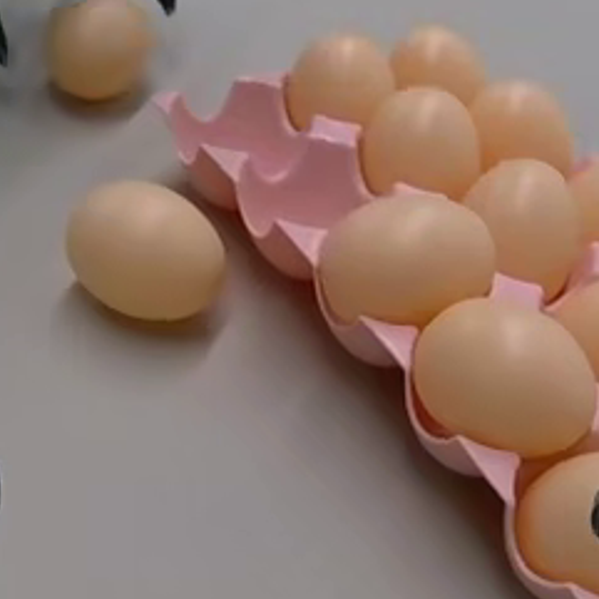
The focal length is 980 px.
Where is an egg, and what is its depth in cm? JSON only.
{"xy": [503, 376], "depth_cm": 24.5}
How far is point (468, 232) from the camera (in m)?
0.271
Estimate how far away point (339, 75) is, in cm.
34.4
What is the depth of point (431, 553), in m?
0.261
